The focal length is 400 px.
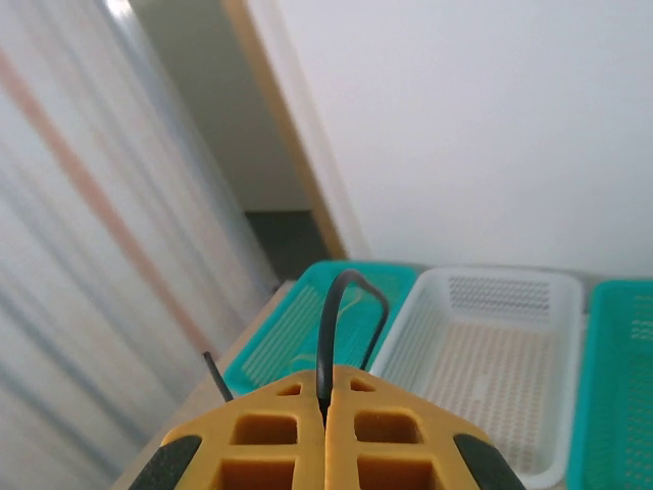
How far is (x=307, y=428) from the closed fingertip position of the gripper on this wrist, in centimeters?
2.8

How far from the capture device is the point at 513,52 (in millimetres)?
551

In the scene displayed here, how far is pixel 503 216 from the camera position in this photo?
0.714 m

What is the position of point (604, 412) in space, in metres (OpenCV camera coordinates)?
(0.355, 0.215, 0.504)

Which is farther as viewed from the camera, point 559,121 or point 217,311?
point 217,311

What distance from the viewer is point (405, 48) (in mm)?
626

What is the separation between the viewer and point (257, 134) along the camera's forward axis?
2.840m

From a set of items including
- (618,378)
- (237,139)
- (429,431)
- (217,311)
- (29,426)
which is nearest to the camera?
(429,431)

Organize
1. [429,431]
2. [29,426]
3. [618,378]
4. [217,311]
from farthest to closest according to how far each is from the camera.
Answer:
[217,311] > [29,426] > [618,378] > [429,431]

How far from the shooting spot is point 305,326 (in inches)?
34.59

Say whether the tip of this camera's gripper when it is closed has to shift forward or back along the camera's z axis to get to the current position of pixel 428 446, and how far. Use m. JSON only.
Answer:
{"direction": "back", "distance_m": 0.033}

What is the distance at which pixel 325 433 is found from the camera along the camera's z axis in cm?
6.5

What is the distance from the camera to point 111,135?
31.16 inches

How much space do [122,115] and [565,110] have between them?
0.788 meters

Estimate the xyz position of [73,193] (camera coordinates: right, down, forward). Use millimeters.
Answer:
(-466, -91, 743)

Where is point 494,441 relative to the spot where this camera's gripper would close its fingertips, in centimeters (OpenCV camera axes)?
(23.9, 24.7, 46.8)

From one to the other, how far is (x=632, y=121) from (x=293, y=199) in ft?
8.661

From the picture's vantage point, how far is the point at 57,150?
718mm

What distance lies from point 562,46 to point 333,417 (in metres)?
0.614

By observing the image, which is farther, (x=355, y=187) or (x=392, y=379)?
(x=355, y=187)

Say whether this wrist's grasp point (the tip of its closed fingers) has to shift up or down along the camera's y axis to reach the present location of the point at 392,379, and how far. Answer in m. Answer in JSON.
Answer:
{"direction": "down", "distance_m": 0.182}

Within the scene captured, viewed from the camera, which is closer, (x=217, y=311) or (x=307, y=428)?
(x=307, y=428)

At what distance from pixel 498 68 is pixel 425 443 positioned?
0.629m

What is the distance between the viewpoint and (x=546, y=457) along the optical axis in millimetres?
494

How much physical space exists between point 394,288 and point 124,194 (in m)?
0.583

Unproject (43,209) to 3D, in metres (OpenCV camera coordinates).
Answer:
(-0.496, -0.058, 0.704)

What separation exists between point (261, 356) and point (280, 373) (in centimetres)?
5.8
